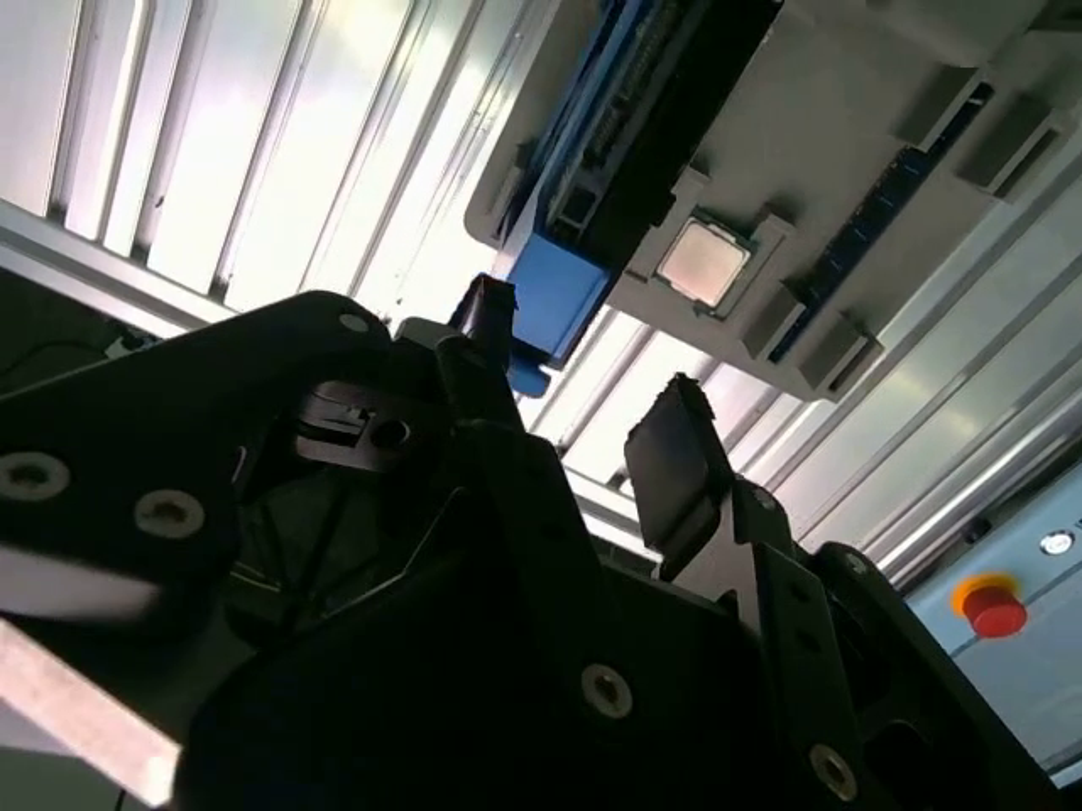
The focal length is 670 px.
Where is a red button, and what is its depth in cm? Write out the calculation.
Pixel: (993, 612)
Opposite edges: (982, 588), (1008, 635)
Apparent size = sqrt((1008 - 982)^2 + (635 - 588)^2) = 54 px
Actual size ≈ 2.9 cm
Depth = focal length * actual size / apparent size = 670 * 2.9 / 54 = 36.0 cm
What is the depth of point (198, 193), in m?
0.316
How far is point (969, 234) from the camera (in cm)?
31.4
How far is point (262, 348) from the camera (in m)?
0.090
